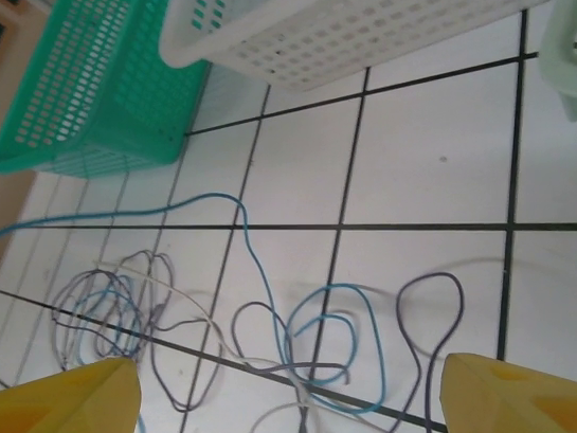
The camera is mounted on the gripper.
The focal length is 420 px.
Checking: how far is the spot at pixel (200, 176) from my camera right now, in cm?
Somewhere near 38.7 cm.

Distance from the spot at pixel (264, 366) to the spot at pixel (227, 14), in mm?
259 mm or so.

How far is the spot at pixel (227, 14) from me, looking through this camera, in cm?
Depth: 32.1 cm.

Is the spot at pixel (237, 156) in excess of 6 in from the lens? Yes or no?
Yes.

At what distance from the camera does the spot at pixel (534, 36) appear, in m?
The depth is 0.236 m.

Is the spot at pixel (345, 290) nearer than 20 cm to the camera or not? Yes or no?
No.

